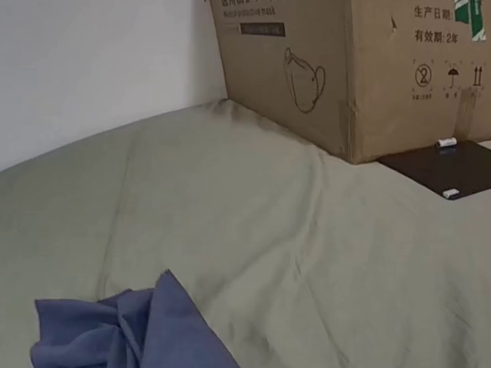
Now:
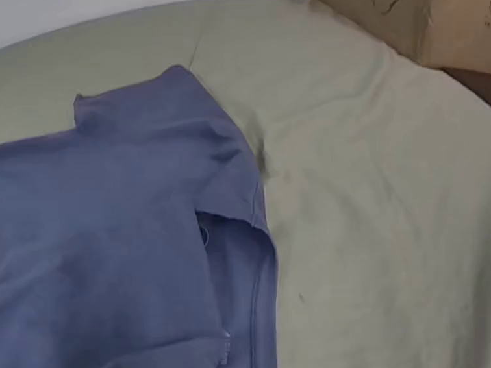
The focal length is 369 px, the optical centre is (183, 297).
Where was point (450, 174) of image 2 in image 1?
[408, 313]
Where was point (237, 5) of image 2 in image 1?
[162, 128]
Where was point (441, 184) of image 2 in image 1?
[400, 331]
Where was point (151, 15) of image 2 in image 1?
[78, 153]
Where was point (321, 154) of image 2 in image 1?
[263, 331]
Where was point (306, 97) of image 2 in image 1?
[240, 249]
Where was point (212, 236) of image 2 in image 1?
out of view
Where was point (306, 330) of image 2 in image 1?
out of view
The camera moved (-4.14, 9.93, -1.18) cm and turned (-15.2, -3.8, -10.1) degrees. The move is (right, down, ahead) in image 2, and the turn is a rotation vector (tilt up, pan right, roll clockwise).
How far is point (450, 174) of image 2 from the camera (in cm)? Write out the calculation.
Match in image 1: (408, 313)
Lens distortion: too large to triangulate
Depth ≈ 29.8 cm
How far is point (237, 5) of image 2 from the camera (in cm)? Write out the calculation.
Match in image 1: (162, 128)
Lens distortion: too large to triangulate
Depth ≈ 71.3 cm
